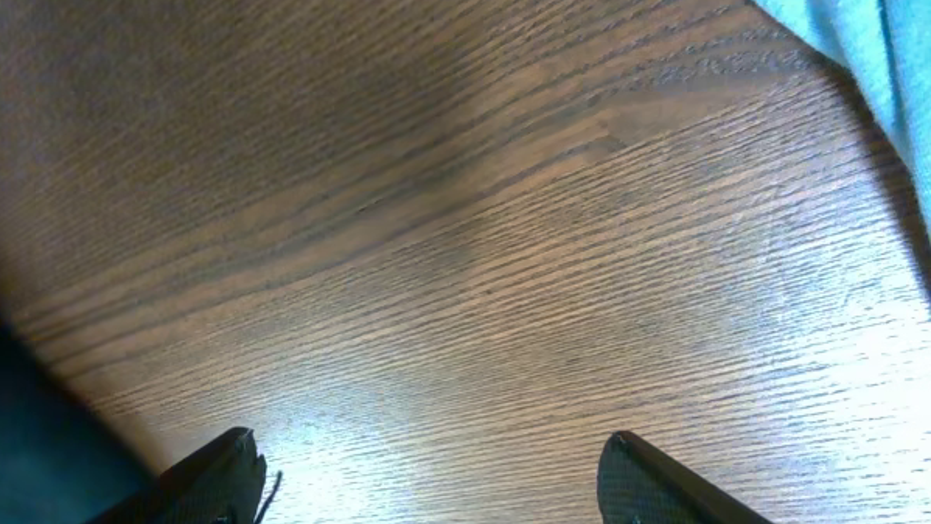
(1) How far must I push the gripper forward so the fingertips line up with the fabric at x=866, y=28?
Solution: About 0.038 m.
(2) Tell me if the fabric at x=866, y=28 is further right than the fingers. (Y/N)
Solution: Y.
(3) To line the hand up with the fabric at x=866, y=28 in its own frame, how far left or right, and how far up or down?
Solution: 0.086 m to the right / 0.073 m up.
